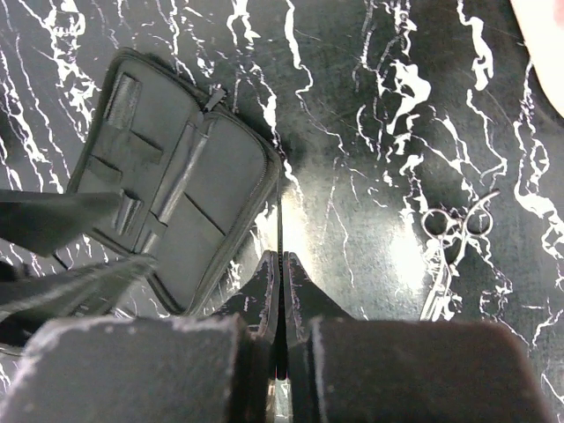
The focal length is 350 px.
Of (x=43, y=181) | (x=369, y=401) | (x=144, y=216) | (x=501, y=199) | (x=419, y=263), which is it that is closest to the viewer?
(x=369, y=401)

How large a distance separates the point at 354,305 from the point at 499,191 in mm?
171

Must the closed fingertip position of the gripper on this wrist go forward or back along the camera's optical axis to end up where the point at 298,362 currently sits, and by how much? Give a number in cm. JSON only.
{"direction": "back", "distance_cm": 10.2}

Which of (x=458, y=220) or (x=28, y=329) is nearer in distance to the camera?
(x=28, y=329)

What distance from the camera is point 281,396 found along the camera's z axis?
104 millimetres

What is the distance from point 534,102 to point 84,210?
0.35 m

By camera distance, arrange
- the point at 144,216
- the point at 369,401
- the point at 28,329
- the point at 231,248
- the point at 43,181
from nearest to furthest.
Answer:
the point at 369,401, the point at 28,329, the point at 231,248, the point at 144,216, the point at 43,181

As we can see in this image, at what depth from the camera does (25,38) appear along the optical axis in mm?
387

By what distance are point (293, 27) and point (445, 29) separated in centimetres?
12.4

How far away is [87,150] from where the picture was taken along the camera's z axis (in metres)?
0.40

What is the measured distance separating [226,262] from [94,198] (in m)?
0.15

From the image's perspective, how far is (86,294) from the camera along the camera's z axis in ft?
0.70

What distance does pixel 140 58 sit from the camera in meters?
0.35

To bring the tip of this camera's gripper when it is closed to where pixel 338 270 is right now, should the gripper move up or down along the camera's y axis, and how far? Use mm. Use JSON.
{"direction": "down", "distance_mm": 37}

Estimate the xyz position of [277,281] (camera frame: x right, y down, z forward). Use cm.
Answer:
(-0.3, 2.1, 10.8)

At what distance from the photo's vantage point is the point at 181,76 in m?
0.34

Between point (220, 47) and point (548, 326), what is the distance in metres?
0.39

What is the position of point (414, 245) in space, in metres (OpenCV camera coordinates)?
(0.120, 0.028, 0.320)

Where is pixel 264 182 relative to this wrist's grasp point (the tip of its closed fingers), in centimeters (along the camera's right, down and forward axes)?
(-1.8, -5.0, 17.4)

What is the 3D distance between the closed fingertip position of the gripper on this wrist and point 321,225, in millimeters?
197

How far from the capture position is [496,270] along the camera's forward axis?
30.4cm

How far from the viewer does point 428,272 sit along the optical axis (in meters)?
0.32

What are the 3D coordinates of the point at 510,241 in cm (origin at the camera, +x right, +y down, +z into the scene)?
(19.3, 2.2, 29.4)

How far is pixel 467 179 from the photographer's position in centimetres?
29.0

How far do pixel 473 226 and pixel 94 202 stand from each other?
31.4cm

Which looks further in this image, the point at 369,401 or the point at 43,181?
the point at 43,181

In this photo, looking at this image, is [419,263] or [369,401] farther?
[419,263]
